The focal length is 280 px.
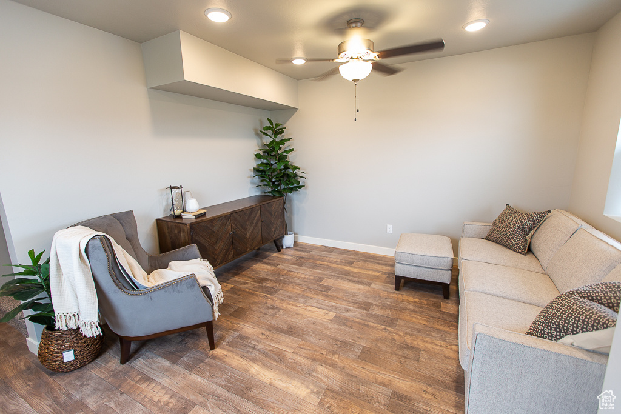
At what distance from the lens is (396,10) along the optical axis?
2045mm

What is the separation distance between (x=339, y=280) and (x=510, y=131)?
2412mm

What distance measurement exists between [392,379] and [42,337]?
7.47ft

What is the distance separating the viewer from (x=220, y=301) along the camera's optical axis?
216 centimetres

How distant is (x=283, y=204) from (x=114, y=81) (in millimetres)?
2339

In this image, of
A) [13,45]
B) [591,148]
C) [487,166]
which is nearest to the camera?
[13,45]

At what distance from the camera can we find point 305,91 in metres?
3.94

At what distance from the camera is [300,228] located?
4.40m

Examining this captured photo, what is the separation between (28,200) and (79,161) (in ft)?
1.42

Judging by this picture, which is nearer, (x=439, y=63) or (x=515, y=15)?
(x=515, y=15)

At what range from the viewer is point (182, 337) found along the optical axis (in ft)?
7.15

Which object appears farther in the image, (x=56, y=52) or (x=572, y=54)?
(x=572, y=54)

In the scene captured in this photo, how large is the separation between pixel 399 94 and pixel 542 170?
1.72 metres

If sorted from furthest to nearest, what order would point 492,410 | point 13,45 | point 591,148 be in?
1. point 591,148
2. point 13,45
3. point 492,410

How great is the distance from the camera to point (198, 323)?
196 centimetres

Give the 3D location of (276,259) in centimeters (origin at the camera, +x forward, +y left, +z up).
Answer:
(371, 46, -71)

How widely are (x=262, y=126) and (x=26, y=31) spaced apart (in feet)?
8.49

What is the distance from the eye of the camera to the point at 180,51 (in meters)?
2.34

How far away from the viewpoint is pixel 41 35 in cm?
195

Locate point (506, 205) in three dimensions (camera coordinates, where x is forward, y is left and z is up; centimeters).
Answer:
(305, -215, 2)

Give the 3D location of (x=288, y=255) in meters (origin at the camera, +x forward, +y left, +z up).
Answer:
(3.86, 0.30, -0.67)

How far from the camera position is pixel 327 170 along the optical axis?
4.00 meters

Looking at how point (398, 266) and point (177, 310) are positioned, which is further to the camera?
point (398, 266)
